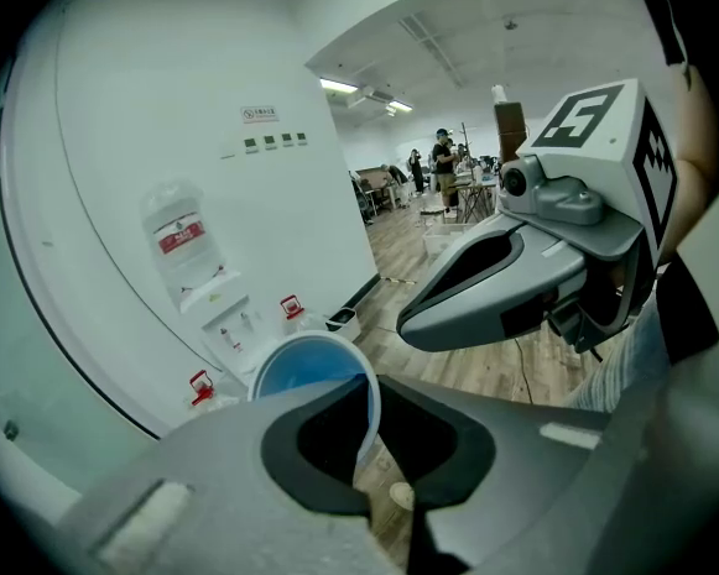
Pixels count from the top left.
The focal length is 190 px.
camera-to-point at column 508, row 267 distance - 0.08 metres.
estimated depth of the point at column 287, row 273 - 1.22 metres.
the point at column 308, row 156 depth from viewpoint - 1.19 metres.
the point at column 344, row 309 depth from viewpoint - 1.48 metres.
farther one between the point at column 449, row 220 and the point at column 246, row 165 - The point at column 449, row 220.
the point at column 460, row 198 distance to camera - 3.39 metres.
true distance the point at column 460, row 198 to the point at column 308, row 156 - 3.45 metres.
